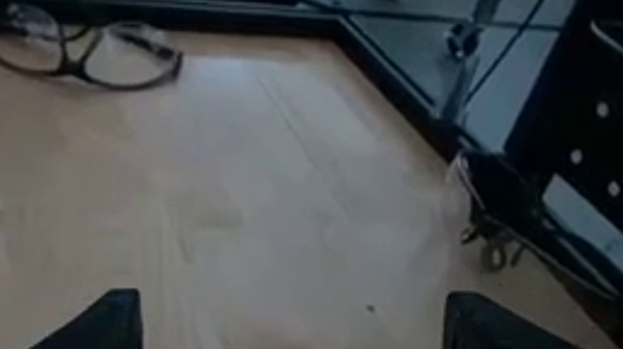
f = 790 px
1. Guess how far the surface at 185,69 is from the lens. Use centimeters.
It's roughly 57.6 cm from the lens.
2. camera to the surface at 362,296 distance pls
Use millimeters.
It's roughly 409 mm from the lens.
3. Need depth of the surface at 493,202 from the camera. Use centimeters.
That's 50.6 cm.
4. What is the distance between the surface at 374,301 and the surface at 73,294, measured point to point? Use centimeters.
~15.2 cm
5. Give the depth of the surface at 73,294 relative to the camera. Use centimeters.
35.1 cm from the camera.
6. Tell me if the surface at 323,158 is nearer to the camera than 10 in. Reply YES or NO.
NO.
